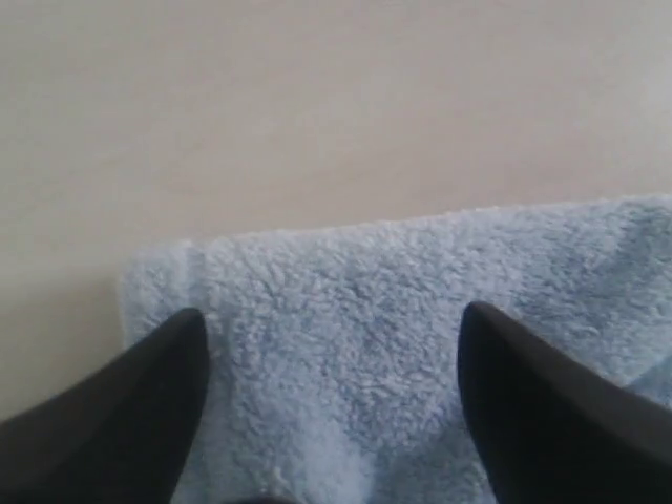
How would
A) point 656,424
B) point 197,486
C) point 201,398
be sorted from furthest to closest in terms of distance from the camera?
point 197,486 > point 201,398 > point 656,424

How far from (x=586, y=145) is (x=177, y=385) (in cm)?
15.6

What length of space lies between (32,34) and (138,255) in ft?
0.237

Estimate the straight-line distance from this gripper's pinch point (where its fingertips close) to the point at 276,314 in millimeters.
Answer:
25

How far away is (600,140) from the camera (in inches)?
7.21

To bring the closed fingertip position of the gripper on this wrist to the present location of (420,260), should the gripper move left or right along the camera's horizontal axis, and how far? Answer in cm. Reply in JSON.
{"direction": "right", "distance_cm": 2.3}

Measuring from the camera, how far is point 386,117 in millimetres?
168

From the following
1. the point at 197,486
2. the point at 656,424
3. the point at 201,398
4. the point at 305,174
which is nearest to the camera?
the point at 656,424

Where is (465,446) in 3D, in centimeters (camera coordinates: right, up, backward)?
(3.7, -6.2, -14.8)

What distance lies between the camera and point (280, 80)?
163mm

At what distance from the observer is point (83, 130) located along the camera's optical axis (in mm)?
149

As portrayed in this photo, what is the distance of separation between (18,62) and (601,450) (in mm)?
167

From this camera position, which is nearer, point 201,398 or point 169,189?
point 201,398

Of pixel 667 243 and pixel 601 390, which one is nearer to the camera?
pixel 601 390

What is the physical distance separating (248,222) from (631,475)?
0.117 metres

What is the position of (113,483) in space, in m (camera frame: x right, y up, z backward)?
(-0.029, -0.033, -0.068)

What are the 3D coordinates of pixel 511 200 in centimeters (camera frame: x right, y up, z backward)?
(5.9, 1.0, -17.3)

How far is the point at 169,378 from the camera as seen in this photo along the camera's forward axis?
3.58 inches

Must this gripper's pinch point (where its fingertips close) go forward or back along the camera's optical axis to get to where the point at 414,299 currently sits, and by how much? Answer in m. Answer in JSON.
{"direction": "forward", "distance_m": 0.029}

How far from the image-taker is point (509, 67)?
0.181m

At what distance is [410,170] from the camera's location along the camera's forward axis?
0.167m

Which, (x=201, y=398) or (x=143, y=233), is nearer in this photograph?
(x=201, y=398)

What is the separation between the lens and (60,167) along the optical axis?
14.7 cm

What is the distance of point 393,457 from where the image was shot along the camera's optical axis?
145 mm

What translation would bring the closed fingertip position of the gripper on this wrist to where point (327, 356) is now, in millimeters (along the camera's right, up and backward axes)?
(-4, -3, -21)

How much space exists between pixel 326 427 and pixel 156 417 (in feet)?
0.209
